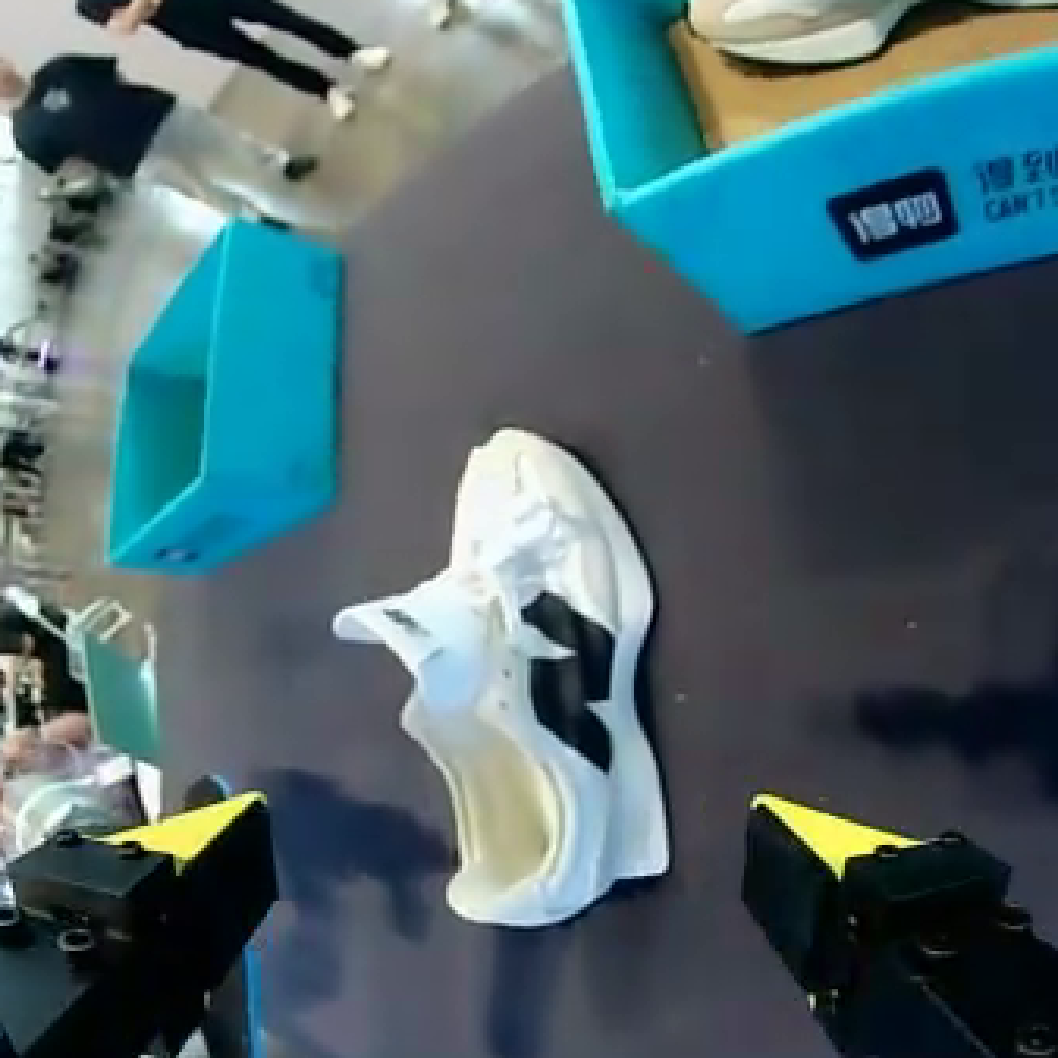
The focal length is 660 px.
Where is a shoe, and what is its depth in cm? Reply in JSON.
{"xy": [519, 642], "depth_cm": 33.3}
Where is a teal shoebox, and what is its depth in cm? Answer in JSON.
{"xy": [227, 415], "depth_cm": 53.6}
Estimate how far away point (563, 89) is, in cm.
45.7
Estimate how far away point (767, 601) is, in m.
0.329
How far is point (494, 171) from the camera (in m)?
0.504
